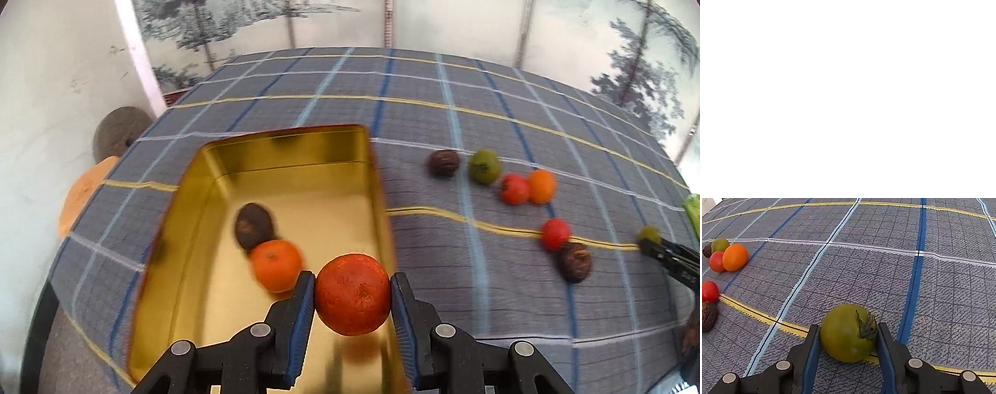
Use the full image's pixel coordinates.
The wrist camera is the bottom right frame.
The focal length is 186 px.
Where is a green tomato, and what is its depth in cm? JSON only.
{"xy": [845, 333], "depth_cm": 10.2}
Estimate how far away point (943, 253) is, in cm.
16.9
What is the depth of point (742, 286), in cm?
19.7
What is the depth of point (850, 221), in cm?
24.0
